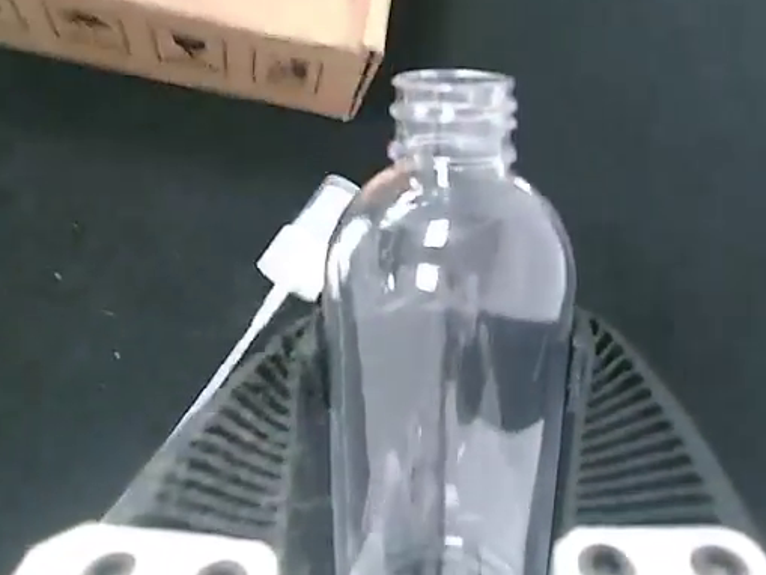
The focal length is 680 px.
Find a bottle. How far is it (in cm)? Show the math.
Pixel: (449, 297)
Opposite edges: (325, 337), (569, 337)
Size in the image = 569 − 325 = 244 px
Physical size ≈ 5.0 cm
Distance = focal length × physical size / size in the image = 680 × 5.0 / 244 = 13.9 cm
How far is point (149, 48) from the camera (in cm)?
22.4
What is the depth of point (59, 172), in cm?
23.1
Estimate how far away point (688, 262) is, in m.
0.291
